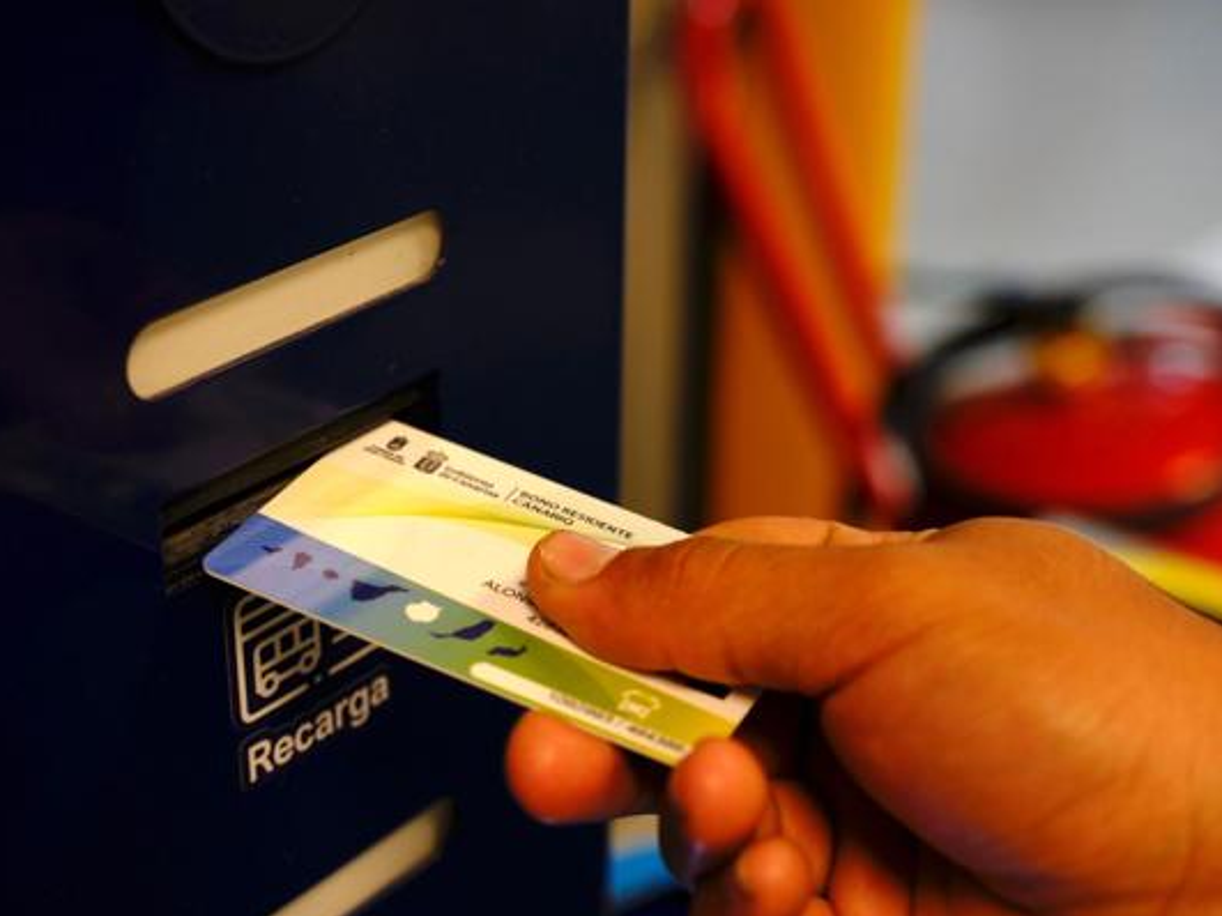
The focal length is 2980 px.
The length of the card with blue design is what?
(A) 0.020 m (B) 0.080 m (C) 0.040 m
B
please estimate depth for the card with blue design
(A) 0.283 m (B) 0.476 m
B
